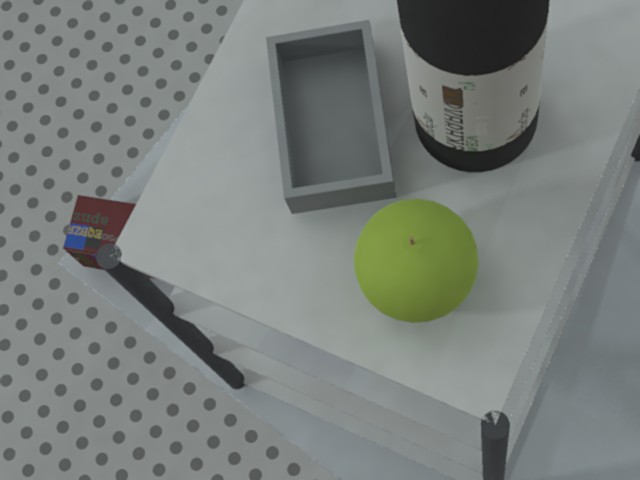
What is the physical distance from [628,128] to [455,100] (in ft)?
1.037

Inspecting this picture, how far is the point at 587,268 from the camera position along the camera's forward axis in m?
1.258

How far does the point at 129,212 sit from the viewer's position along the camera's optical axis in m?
1.281

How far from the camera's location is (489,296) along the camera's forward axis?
80.0 cm

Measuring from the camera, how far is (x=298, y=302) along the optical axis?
81.7cm

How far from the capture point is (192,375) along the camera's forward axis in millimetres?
2142

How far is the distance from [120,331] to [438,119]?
151.5 cm

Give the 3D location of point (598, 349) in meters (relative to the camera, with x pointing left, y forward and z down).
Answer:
(-0.292, 1.237, 0.115)

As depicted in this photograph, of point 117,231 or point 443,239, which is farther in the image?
point 117,231

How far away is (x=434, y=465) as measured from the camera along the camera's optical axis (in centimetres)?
121.5

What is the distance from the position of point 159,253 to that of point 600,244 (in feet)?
1.964

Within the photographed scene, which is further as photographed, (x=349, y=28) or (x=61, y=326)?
(x=61, y=326)

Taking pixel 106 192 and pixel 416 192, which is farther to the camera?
pixel 106 192

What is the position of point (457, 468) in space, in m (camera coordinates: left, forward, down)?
(-0.141, 1.211, 0.235)

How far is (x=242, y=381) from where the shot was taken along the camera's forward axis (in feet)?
4.146

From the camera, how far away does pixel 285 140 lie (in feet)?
2.690

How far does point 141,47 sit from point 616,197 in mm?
1329
